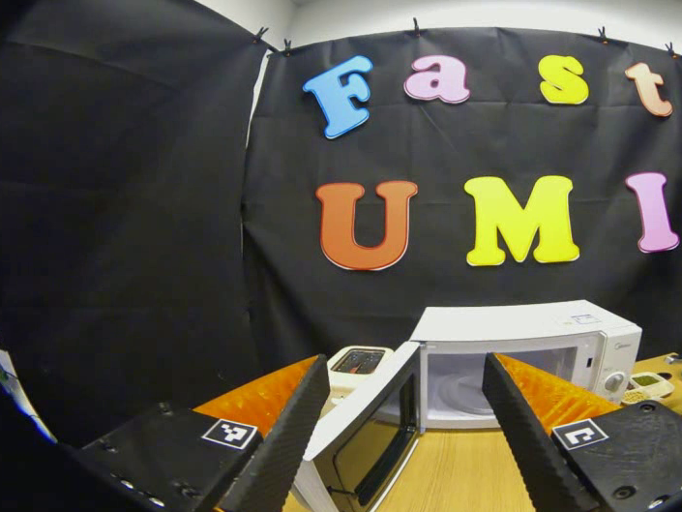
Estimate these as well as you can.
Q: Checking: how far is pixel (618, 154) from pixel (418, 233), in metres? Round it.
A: 0.75
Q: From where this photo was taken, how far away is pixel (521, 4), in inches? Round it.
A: 34
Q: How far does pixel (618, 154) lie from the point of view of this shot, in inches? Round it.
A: 25
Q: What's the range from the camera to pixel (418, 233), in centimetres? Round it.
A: 89
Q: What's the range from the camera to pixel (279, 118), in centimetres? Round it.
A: 103
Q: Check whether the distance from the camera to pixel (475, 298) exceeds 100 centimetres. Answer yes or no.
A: no
